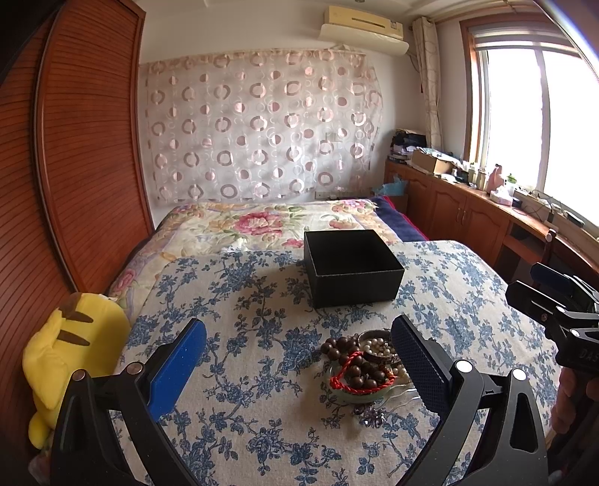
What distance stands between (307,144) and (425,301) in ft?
6.55

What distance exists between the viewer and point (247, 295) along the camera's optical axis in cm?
34.0

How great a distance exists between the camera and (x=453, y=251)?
448mm

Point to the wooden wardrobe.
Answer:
(86,150)

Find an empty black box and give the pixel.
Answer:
(352, 267)

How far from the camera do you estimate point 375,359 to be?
21.3 centimetres

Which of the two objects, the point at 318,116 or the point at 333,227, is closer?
the point at 333,227

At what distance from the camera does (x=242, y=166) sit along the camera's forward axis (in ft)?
6.49

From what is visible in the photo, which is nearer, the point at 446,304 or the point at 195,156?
the point at 446,304

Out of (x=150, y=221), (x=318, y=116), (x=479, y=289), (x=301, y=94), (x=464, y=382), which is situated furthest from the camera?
(x=318, y=116)

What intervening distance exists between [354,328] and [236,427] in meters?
0.19

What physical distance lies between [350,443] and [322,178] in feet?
7.29

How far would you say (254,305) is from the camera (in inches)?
12.58

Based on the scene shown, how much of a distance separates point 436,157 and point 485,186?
460 mm

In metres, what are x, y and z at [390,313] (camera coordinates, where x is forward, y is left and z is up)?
(0.305, -0.130, -0.084)

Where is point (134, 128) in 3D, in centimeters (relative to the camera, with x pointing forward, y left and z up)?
(86.2, 88.8, 67.9)

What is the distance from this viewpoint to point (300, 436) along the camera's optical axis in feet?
0.54

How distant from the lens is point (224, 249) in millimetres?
938

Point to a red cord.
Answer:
(336,382)

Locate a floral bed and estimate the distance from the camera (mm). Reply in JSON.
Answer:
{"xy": [262, 224], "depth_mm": 1246}

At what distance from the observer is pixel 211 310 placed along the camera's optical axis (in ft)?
1.01

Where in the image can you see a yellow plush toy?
[71, 359]
